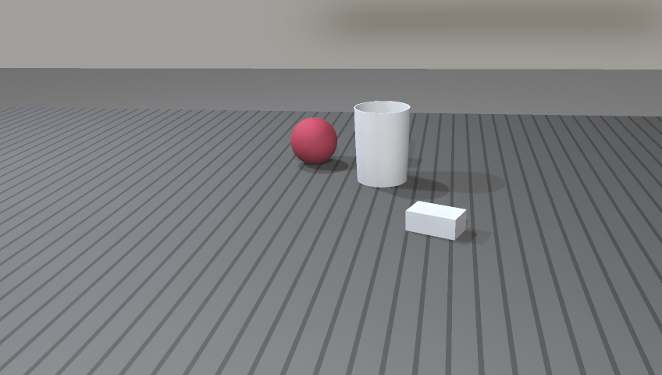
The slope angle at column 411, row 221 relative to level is 90°.
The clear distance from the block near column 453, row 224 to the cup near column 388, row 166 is 3.9 inches.
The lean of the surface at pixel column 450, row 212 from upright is 90°.
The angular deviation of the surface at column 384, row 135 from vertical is 1°.
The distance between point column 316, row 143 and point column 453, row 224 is 9.8 inches.
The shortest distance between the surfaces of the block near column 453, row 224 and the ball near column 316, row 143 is 7.5 inches.
